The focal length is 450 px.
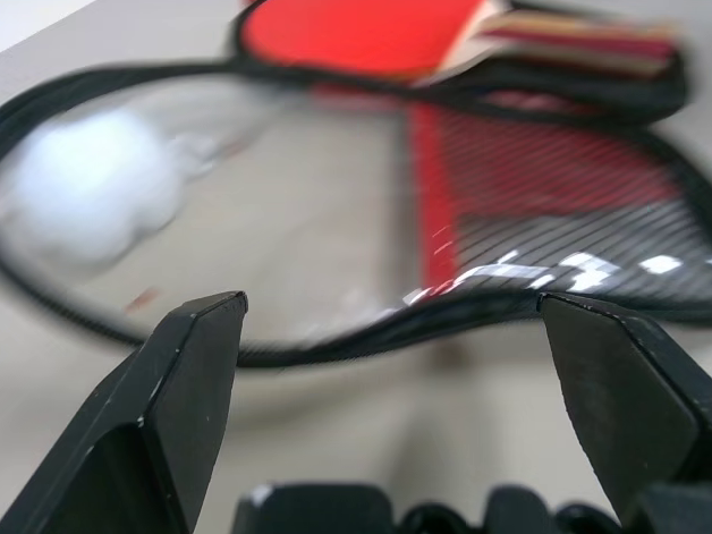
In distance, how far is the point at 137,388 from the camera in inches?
2.44

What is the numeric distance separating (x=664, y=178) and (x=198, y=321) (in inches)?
6.91

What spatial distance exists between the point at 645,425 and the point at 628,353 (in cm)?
1.1

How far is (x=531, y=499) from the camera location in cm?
5.7

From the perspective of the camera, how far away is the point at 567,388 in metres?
0.091

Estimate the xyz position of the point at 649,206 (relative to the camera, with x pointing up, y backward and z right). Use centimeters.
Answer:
(2.1, -15.6, 10.4)

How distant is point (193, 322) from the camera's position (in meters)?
0.075

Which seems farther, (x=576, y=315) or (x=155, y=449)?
(x=576, y=315)

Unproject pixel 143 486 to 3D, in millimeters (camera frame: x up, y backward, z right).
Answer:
(-30, -61, -29)

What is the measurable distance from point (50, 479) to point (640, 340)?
0.278ft

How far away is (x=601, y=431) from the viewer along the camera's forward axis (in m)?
0.078

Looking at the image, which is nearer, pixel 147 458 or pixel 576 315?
pixel 147 458

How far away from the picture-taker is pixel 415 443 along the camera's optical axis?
11.4cm

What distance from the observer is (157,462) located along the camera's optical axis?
0.060 meters

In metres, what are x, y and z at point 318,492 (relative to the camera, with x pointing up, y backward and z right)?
(-0.028, -0.055, -0.005)

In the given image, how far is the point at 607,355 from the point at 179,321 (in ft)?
0.242

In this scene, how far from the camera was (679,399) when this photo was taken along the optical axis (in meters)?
0.061

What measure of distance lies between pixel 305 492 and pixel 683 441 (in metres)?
0.051

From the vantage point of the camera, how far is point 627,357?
72 millimetres
